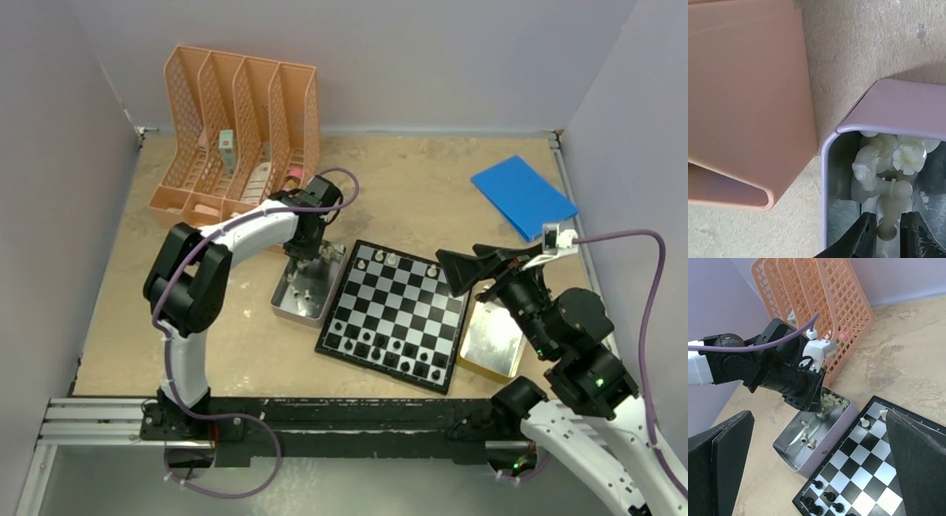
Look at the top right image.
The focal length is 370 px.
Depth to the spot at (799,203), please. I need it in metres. 0.185 metres.
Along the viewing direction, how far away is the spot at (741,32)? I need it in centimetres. 11.3 centimetres.
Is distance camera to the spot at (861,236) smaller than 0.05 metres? No.
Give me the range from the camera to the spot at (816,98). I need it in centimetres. 15.9 centimetres.
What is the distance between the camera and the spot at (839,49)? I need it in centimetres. 14.8 centimetres.
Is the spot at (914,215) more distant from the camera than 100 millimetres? Yes.
